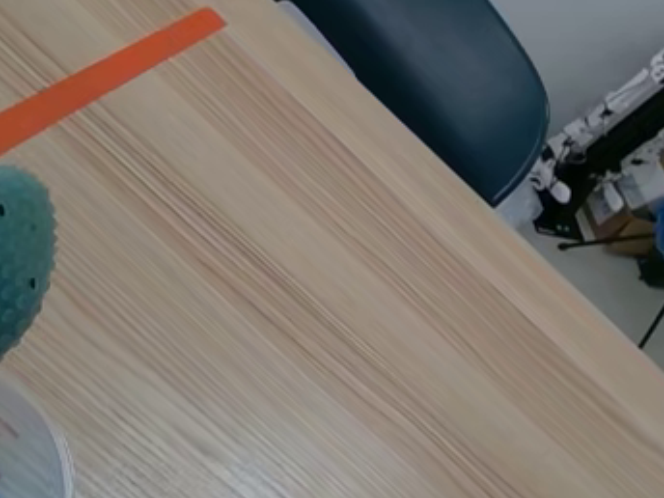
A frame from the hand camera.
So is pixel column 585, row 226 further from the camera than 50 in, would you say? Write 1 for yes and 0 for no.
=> 1
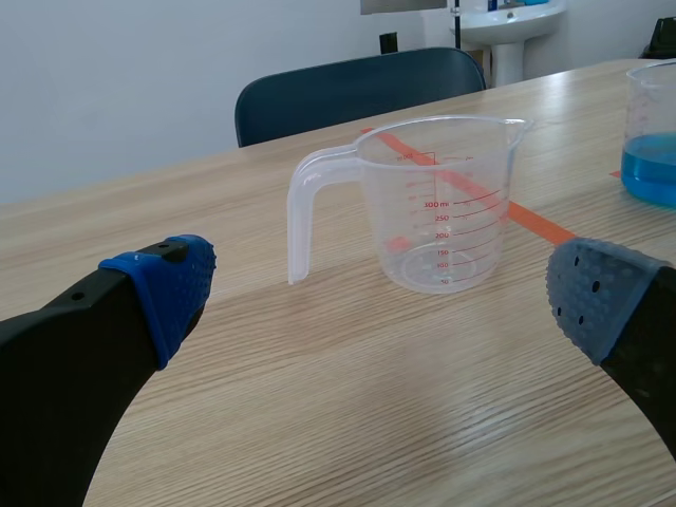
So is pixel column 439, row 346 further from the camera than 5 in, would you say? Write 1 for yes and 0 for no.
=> 1
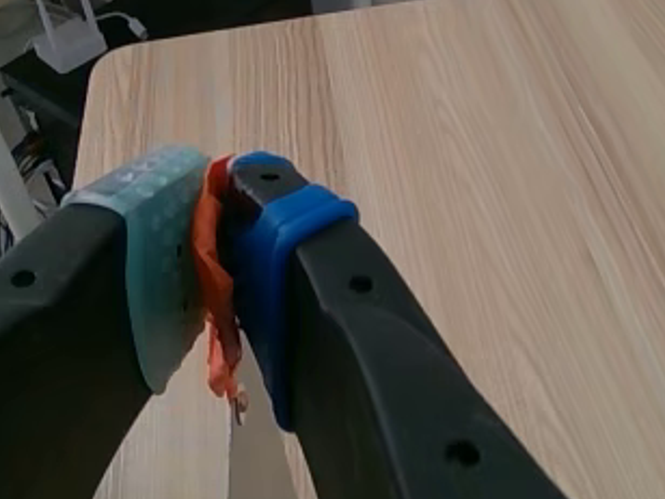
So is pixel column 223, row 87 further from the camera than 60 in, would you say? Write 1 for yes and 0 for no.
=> 0
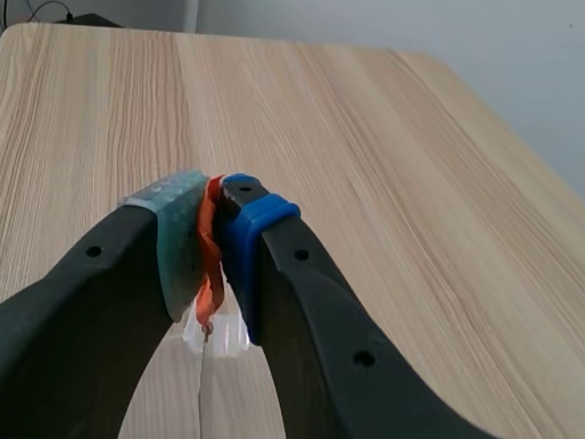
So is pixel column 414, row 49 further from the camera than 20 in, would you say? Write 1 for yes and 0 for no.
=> 1
